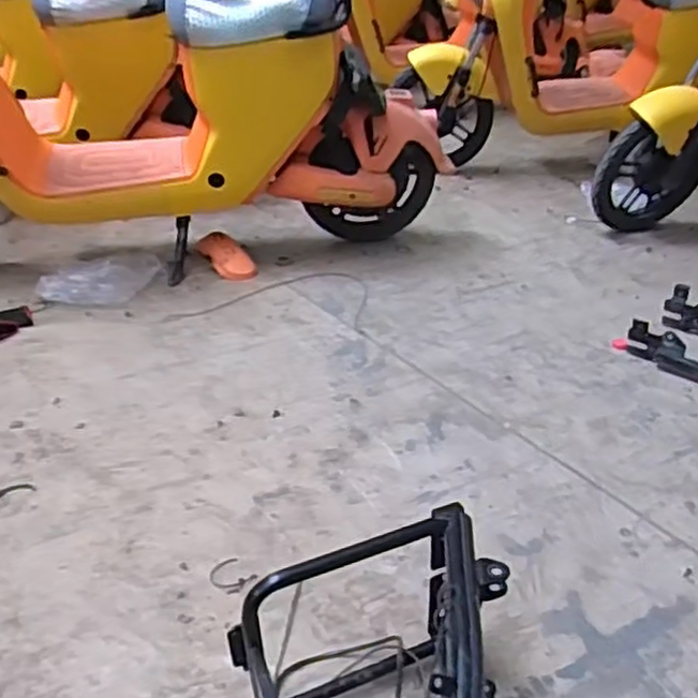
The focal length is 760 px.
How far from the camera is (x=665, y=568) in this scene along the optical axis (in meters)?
1.037

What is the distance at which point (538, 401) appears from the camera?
4.717 feet

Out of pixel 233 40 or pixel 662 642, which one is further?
pixel 233 40

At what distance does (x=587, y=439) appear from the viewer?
130.7cm

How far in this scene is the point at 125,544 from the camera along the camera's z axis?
1.131 m

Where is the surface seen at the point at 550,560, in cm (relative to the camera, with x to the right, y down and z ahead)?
(29.4, 30.8, 106.9)

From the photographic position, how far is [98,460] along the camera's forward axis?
1318mm

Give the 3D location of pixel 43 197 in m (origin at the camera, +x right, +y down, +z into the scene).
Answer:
(-0.702, -0.344, 1.845)

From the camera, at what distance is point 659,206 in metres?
2.069

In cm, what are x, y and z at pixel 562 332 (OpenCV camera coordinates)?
(47.5, -3.6, 166.5)

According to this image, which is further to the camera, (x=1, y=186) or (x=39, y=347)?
(x=1, y=186)

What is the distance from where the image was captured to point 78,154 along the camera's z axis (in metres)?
1.933

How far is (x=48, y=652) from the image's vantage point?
3.164 feet

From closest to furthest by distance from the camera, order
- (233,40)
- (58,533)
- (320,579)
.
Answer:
(320,579), (58,533), (233,40)

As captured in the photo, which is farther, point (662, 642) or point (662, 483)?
point (662, 483)

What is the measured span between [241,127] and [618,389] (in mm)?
1048

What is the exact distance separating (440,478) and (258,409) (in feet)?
1.301

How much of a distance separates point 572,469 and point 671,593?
0.964 feet

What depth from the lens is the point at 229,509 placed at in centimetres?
118.8

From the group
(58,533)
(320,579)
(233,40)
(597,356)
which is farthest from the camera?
(233,40)

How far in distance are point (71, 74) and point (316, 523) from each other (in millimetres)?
1593

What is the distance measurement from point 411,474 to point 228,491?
11.67 inches

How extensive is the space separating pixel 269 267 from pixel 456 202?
0.713 m
